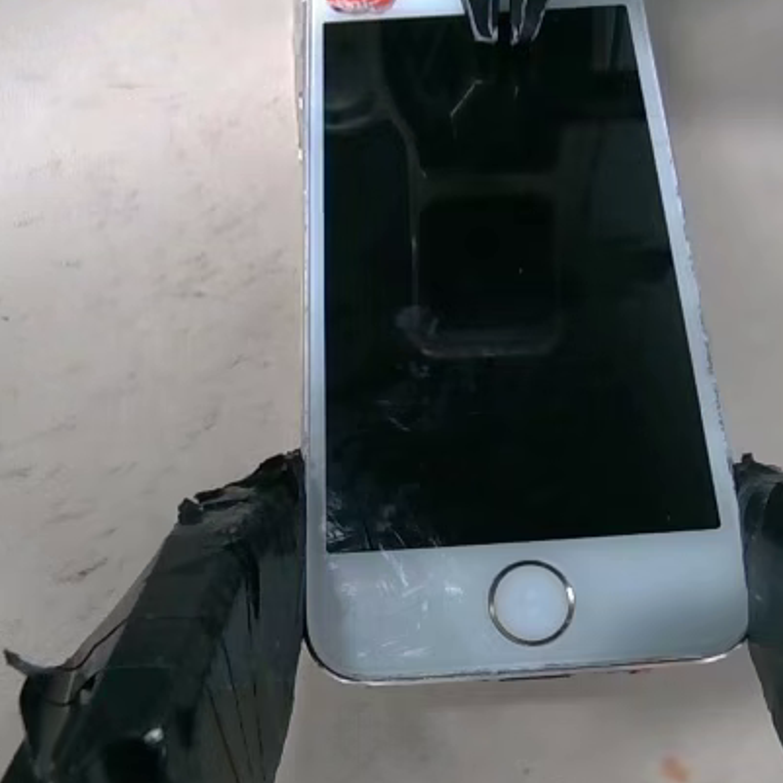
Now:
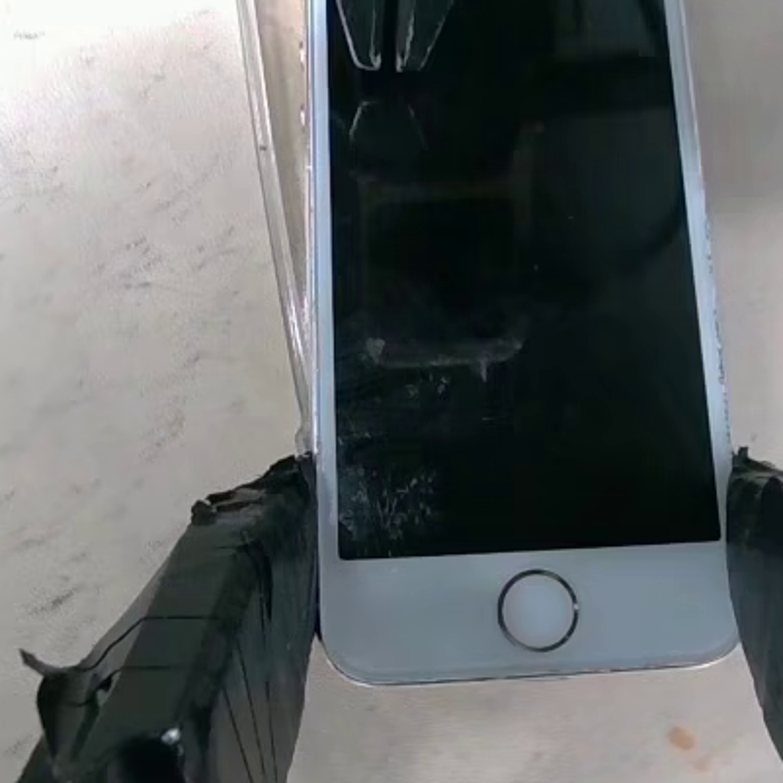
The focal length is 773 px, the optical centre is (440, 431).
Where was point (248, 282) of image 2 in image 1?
[291, 297]
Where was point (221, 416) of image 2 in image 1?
[253, 415]
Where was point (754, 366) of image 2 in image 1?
[764, 404]
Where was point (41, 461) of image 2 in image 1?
[87, 443]
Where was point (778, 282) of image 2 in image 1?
out of view
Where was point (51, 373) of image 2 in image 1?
[107, 366]
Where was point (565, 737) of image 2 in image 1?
[556, 754]
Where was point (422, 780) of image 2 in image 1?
out of view
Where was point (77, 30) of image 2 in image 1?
[168, 81]
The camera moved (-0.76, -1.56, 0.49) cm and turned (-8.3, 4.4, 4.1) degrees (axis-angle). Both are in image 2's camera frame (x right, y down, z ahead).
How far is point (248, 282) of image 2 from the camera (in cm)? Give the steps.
Same point in image 1: (291, 297)
Lens distortion: small
Without the rotation = (291, 297) rotated by (8.3, -4.4, -4.1) degrees = (208, 188)
Disparity in y = 188 − 282 = -94 px
Pixels from centre = 188 − 431 = -243 px
Depth = (focal length × move down − pixels from centre × move ahead) ÷ disparity = (773 × (-1.56) − (-243) × 0.49) ÷ (-94) = (-1205.88 − (-119.07)) ÷ (-94) = -1086.81 ÷ (-94) = 11.6 cm
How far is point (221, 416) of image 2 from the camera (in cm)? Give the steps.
Same point in image 1: (253, 415)
Lens distortion: small
Without the rotation = (253, 415) rotated by (8.3, -4.4, -4.1) degrees = (181, 316)
Disparity in y = 316 − 416 = -100 px
Pixels from centre = 316 − 431 = -115 px
Depth = (focal length × move down − pixels from centre × move ahead) ÷ disparity = (773 × (-1.56) − (-115) × 0.49) ÷ (-100) = (-1205.88 − (-56.35)) ÷ (-100) = -1149.53 ÷ (-100) = 11.5 cm
